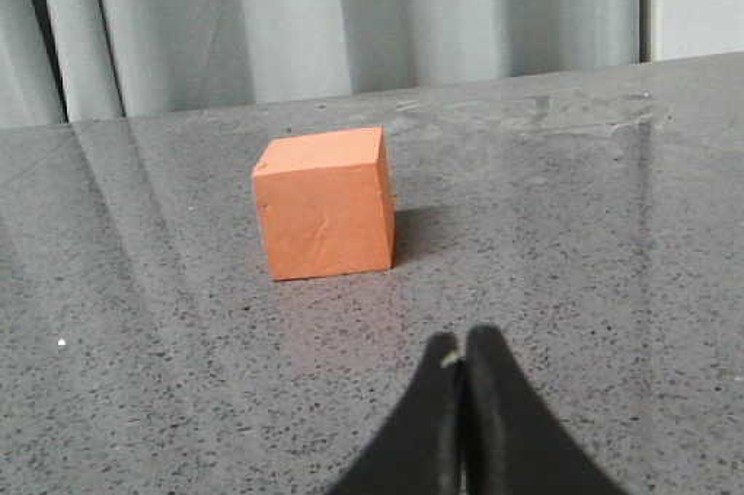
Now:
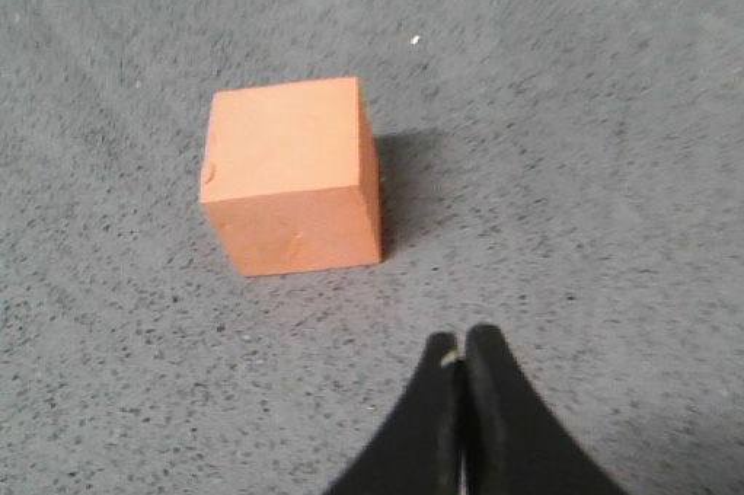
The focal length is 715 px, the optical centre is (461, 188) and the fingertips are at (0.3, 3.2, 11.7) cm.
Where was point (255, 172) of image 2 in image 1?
[297, 163]
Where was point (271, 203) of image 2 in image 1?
[306, 180]
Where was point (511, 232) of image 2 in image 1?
[505, 248]
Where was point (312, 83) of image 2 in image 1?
[348, 131]
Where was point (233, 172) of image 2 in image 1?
[280, 164]
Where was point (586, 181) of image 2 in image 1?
[569, 221]
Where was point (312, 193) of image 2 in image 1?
[339, 170]
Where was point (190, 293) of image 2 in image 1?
[224, 292]
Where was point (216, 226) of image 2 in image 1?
[258, 213]
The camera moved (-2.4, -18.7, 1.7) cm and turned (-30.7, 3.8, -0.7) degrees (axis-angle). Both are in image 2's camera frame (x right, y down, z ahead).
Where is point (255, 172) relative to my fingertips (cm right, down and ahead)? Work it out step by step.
Same point in image 1: (297, 163)
Lens distortion: small
Without the rotation = (297, 163) rotated by (30.7, -3.8, 0.7) degrees = (211, -280)
Shift in y = -280 - 172 = -452 px
Pixels from centre = -280 - 188 = -468 px
Depth = (focal length × move down - pixels from centre × move ahead) / shift = (715 × (-18.7) - (-468) × 1.7) / (-452) = (-13370.5 - (-795.6)) / (-452) = -12574.9 / (-452) = 27.8 cm
Right of the camera = (x - centre x) × depth / focal length = (255 - 461) × 27.8 / 715 = -8.0 cm
Down from the camera = (y - centre y) × depth / focal length = (172 - 188) × 27.8 / 715 = -0.6 cm
Offset = (right, down, depth) - fingertips = (-8.0, -0.6, 27.8) - (0.3, 3.2, 11.7) = (-8.3, -3.8, 16.1) cm
Is that point where the fingertips would close? no
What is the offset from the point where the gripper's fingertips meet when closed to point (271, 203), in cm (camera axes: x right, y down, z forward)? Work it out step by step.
Same point in image 1: (306, 180)
Lens distortion: small
Without the rotation = (306, 180) rotated by (30.7, -3.8, 0.7) degrees = (225, -255)
Shift in y = -255 - 203 = -458 px
Pixels from centre = -255 - 188 = -443 px
Depth = (focal length × move down - pixels from centre × move ahead) / shift = (715 × (-18.7) - (-443) × 1.7) / (-458) = (-13370.5 - (-753.1)) / (-458) = -12617.4 / (-458) = 27.5 cm
Right of the camera = (x - centre x) × depth / focal length = (271 - 461) × 27.5 / 715 = -7.3 cm
Down from the camera = (y - centre y) × depth / focal length = (203 - 188) × 27.5 / 715 = 0.6 cm
Offset = (right, down, depth) - fingertips = (-7.3, 0.6, 27.5) - (0.3, 3.2, 11.7) = (-7.6, -2.6, 15.8) cm
Is that point where the fingertips would close? no
